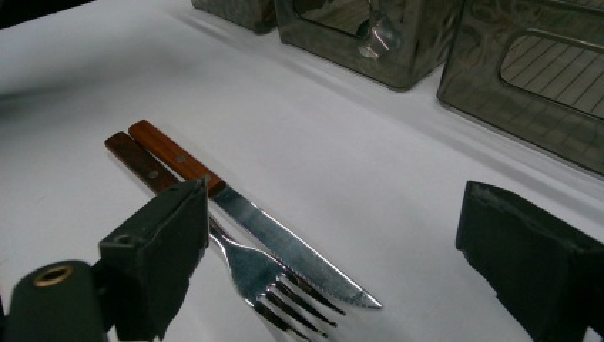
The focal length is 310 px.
- Does the wood-handled knife seen at (244,207) lie beyond 330 millimetres of the camera?
- no
- Does the surface at (289,181) lie beyond 100 millimetres of the camera?
- yes
- Does the surface at (351,30) lie beyond 100 millimetres of the camera?
- yes
